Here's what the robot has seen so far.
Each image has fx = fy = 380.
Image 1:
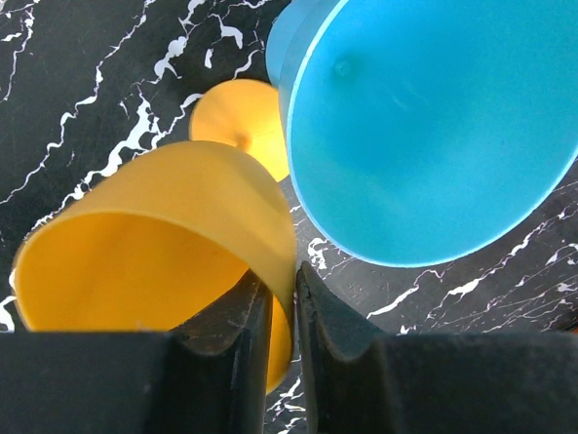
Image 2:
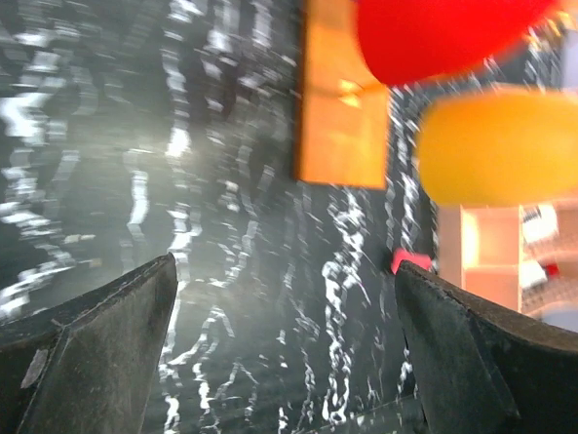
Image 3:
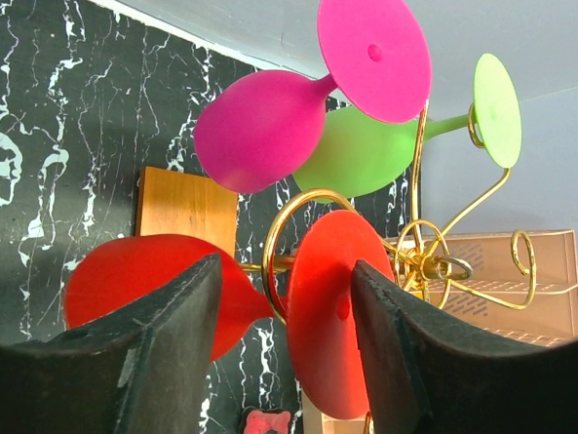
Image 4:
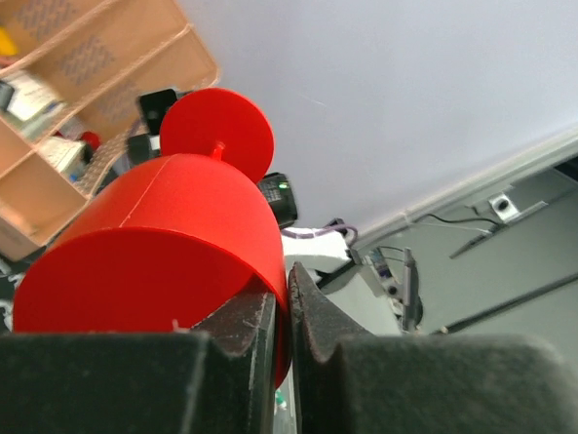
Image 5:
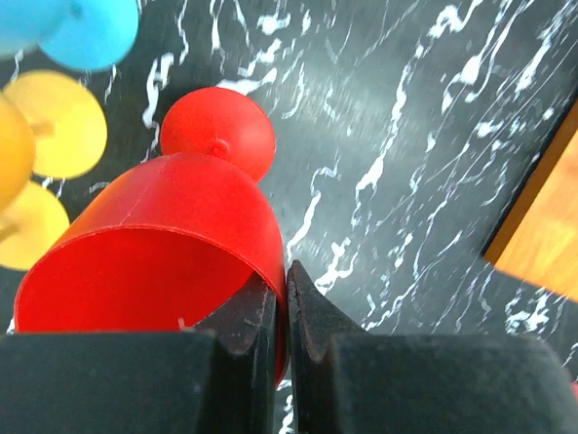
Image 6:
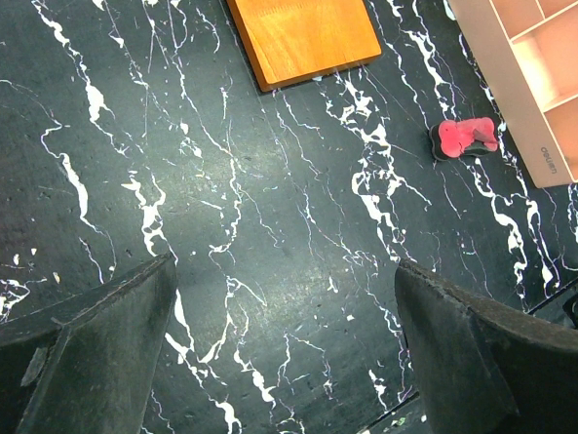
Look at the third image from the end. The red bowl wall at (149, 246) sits 101 millimeters from the camera.
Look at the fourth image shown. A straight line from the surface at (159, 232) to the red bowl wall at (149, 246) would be 5 millimeters long.
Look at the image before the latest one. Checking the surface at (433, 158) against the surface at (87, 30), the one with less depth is the surface at (87, 30).
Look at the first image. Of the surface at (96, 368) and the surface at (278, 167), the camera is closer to the surface at (96, 368).
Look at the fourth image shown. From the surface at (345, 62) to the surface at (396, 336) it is 719 millimeters.
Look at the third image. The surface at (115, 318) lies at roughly 86 millimeters from the camera.
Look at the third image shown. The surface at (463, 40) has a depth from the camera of 555 millimeters.
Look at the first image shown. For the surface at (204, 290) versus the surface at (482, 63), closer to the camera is the surface at (482, 63).
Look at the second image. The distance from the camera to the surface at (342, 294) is 482 millimeters.
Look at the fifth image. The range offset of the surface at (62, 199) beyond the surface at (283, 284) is 174 millimeters.
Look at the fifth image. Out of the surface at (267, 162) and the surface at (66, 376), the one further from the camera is the surface at (267, 162).
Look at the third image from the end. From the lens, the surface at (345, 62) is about 686 millimeters away.
